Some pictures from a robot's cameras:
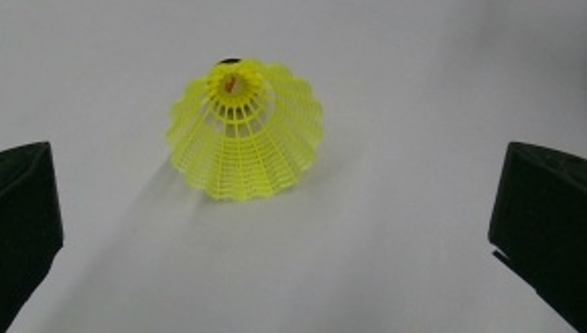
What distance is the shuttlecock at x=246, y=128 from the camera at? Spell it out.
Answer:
Twenty-two centimetres
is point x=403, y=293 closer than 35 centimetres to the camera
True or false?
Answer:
True
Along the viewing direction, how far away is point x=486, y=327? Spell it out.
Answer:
Sixteen centimetres
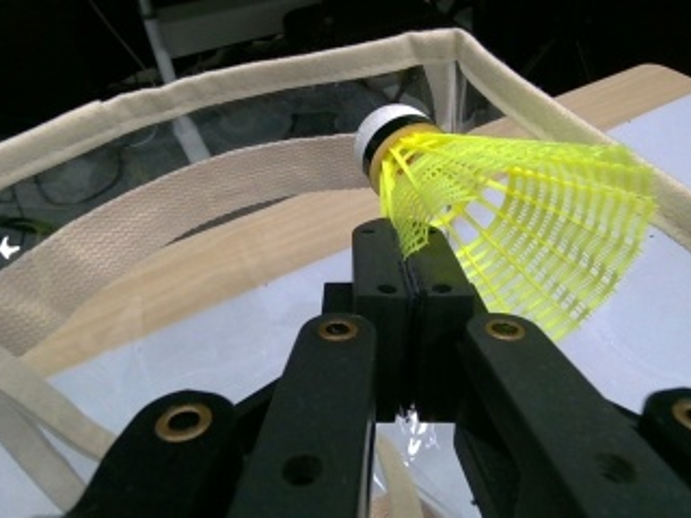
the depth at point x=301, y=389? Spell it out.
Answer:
Six centimetres
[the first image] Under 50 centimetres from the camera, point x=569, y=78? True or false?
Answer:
True
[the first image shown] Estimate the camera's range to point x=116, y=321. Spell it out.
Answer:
Sixteen centimetres
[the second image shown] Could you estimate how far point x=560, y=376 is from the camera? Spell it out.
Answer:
Six centimetres
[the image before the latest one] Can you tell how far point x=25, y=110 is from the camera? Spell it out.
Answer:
Twenty-three centimetres
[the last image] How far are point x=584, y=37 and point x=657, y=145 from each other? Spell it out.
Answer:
One hundred twelve centimetres
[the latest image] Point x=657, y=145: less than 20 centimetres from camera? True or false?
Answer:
False
